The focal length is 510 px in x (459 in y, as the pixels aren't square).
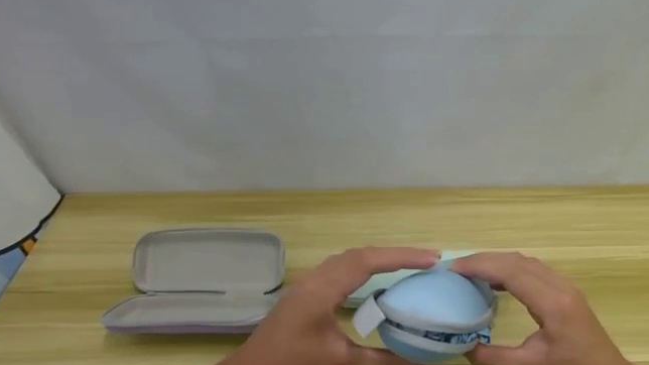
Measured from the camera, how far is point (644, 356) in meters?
0.49

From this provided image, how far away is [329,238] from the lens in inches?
26.21

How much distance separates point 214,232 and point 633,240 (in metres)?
0.53

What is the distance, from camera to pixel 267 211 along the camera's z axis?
712 mm

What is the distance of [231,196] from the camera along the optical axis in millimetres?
745

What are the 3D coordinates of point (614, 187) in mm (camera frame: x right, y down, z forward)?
(409, 5, 687)

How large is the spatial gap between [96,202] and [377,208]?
396 mm

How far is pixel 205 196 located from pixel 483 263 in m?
0.48

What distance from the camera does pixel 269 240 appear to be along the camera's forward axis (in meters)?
0.64

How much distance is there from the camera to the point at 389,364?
0.34 meters

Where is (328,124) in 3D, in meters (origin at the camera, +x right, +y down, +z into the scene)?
(0.007, -0.082, 0.693)

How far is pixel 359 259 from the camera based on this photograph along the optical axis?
0.34m

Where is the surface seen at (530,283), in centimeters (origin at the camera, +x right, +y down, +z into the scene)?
(14.5, 7.8, 34.2)

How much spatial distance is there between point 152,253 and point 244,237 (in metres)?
0.11

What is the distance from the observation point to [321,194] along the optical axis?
0.73 m

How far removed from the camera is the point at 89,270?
2.290 ft
